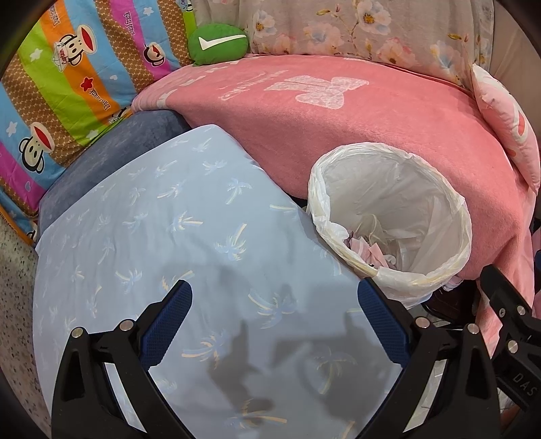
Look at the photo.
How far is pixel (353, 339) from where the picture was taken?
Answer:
6.6in.
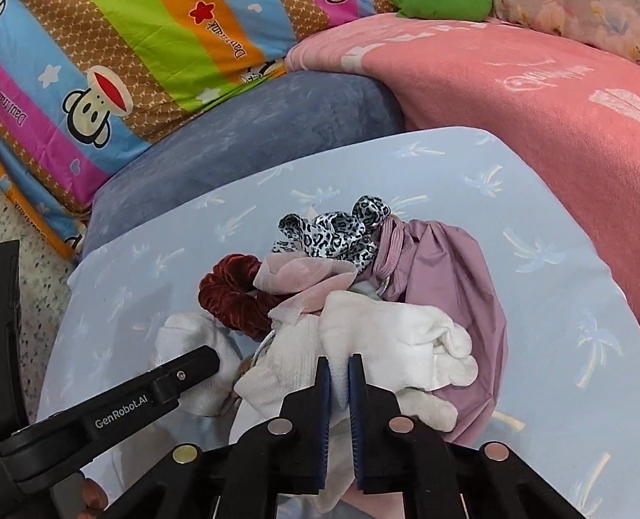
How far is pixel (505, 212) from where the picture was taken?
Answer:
8.5in.
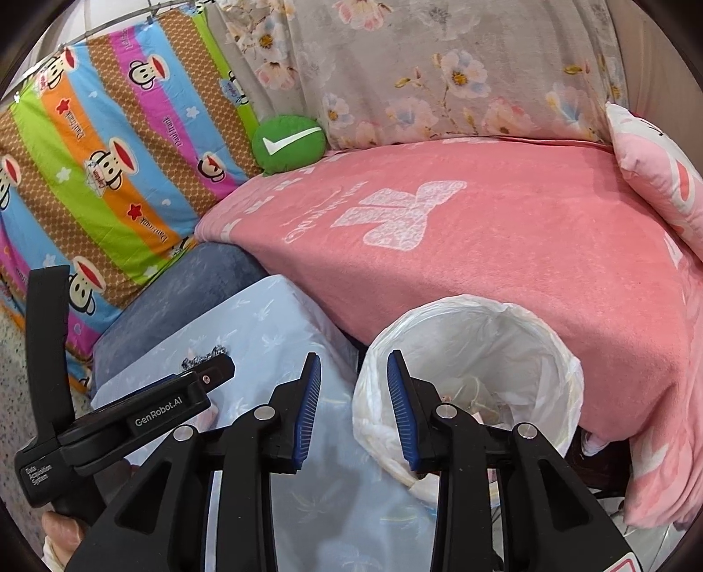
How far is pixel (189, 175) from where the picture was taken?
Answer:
35.5in.
